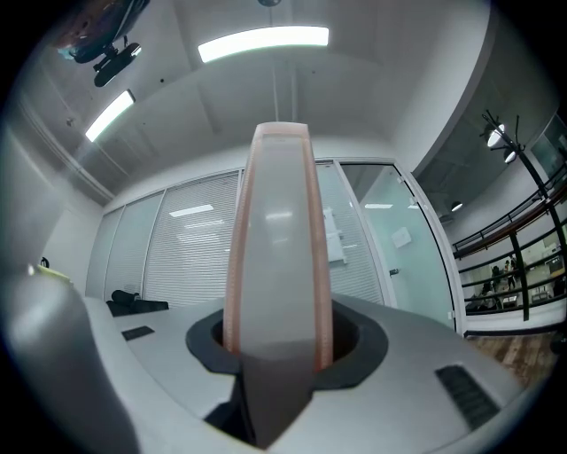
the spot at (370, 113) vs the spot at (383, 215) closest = The spot at (383, 215).
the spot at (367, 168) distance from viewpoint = 1.47 meters.
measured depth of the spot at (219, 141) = 1.73 meters.
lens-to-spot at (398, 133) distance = 1.36 meters.
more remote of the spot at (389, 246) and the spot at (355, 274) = The spot at (389, 246).
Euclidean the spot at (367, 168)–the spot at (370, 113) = 1.15 meters.
